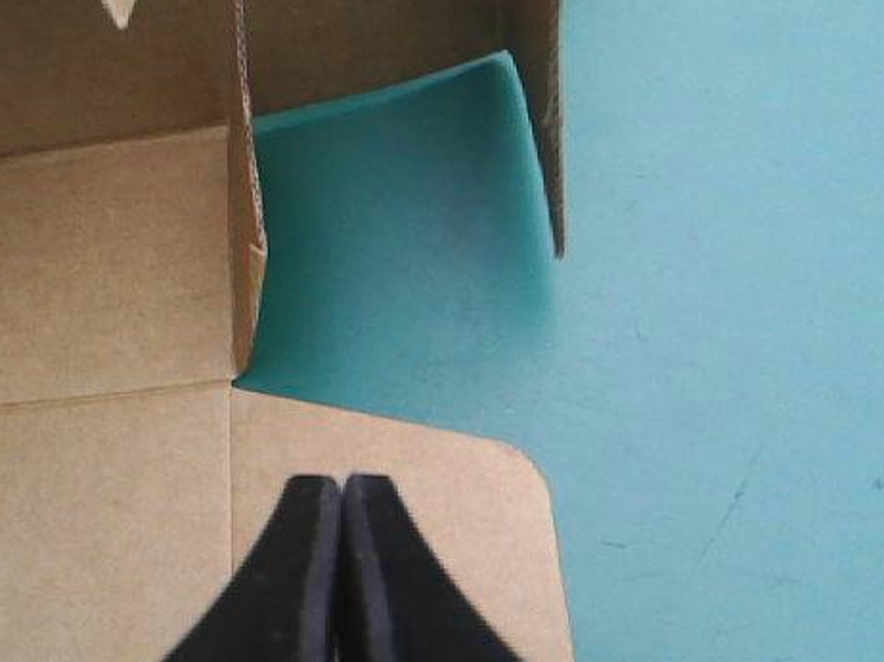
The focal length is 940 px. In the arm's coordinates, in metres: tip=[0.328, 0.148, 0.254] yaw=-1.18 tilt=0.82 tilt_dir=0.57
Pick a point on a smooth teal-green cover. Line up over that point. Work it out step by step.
Smooth teal-green cover: pixel (720, 377)
Where the gripper would land: (441, 656)
Offset right in the image ≈ 0.088 m
Offset up in the image ≈ 0.079 m
Image right, in the arm's axes = (cos(yaw), sin(yaw)) = (cos(-1.18), sin(-1.18)) = (0.381, -0.925)
Image up, in the arm's axes = (-sin(yaw), cos(yaw)) = (0.925, 0.381)
Move = offset right × image right + offset up × image up = 0.088 × (0.381, -0.925) + 0.079 × (0.925, 0.381) = (0.107, -0.051) m
New position = tip + move = (0.328, 0.148) + (0.107, -0.051) = (0.435, 0.097) m
Length of the move = √(0.107² + (-0.051)²) = 0.119 m
Lined up before the move (within 0.02 m)? 0.119 ≥ 0.02, so no
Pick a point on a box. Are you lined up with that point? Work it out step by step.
Box: pixel (0, 471)
Where the gripper would land: (441, 656)
Offset right in the image ≈ -0.144 m
Offset up in the image ≈ 0.058 m
Image right, in the arm's axes = (cos(yaw), sin(yaw)) = (cos(-1.18), sin(-1.18)) = (0.381, -0.925)
Image up, in the arm's axes = (-sin(yaw), cos(yaw)) = (0.925, 0.381)
Move = offset right × image right + offset up × image up = -0.144 × (0.381, -0.925) + 0.058 × (0.925, 0.381) = (-0.001, 0.155) m
New position = tip + move = (0.328, 0.148) + (-0.001, 0.155) = (0.327, 0.303) m
Length of the move = √((-0.001)² + 0.155²) = 0.155 m
Lined up (within 0.02 m)? 0.155 ≥ 0.02, so no
